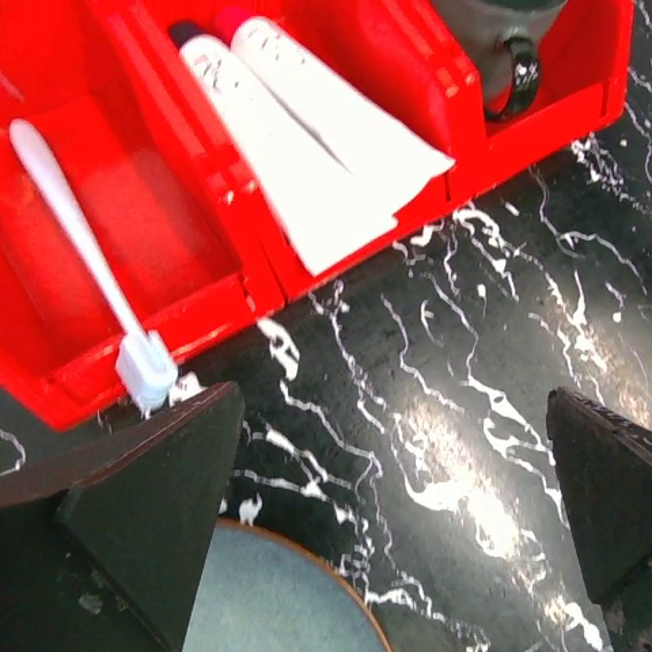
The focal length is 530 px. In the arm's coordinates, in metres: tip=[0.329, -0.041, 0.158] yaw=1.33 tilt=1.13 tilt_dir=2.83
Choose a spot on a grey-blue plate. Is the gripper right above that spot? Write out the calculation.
Grey-blue plate: pixel (268, 598)
Spot straight below the gripper: (348, 432)
Offset right in the picture ~ -0.037 m
Offset up in the picture ~ -0.080 m
Picture right, in the arm's axes = (cos(yaw), sin(yaw)) = (cos(1.33), sin(1.33)) = (0.238, 0.971)
Picture up, in the arm's axes = (-sin(yaw), cos(yaw)) = (-0.971, 0.238)
Move = offset right * picture right + offset up * picture up = -0.037 * (0.238, 0.971) + (-0.080) * (-0.971, 0.238) = (0.069, -0.055) m
New position = tip + move = (0.329, -0.041) + (0.069, -0.055) = (0.398, -0.096) m
Length of the move = sqrt(0.069**2 + (-0.055)**2) = 0.088 m
Lined up (within 0.02 m)? 0.088 >= 0.02, so no
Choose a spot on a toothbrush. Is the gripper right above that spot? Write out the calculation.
Toothbrush: pixel (147, 370)
Spot straight below the gripper: (348, 432)
Offset right in the picture ~ -0.090 m
Offset up in the picture ~ 0.020 m
Picture right, in the arm's axes = (cos(yaw), sin(yaw)) = (cos(1.33), sin(1.33)) = (0.238, 0.971)
Picture up, in the arm's axes = (-sin(yaw), cos(yaw)) = (-0.971, 0.238)
Move = offset right * picture right + offset up * picture up = -0.090 * (0.238, 0.971) + 0.020 * (-0.971, 0.238) = (-0.041, -0.083) m
New position = tip + move = (0.329, -0.041) + (-0.041, -0.083) = (0.288, -0.124) m
Length of the move = sqrt((-0.041)**2 + (-0.083)**2) = 0.093 m
Lined up (within 0.02 m)? 0.093 >= 0.02, so no
